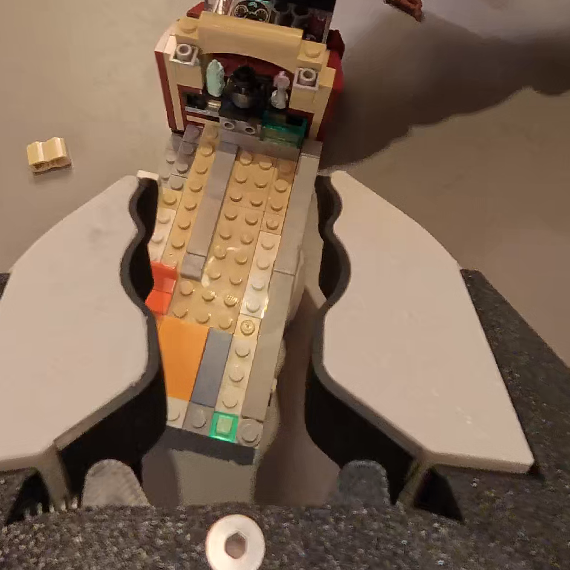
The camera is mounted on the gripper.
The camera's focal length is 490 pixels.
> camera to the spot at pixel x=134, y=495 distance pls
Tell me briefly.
The depth is 60 millimetres.
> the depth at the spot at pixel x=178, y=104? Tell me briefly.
Around 180 millimetres.
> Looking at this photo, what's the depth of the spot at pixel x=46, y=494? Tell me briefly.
Close to 66 millimetres.
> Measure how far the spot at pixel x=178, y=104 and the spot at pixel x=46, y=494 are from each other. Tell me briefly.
Around 152 millimetres, point to point.
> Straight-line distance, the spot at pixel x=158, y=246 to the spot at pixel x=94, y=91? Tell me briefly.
96 millimetres
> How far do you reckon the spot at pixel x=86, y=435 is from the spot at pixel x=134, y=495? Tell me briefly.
Around 11 millimetres, point to point.
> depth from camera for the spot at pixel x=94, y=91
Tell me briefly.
210 millimetres from the camera.
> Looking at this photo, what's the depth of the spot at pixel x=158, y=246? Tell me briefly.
The depth is 172 millimetres.
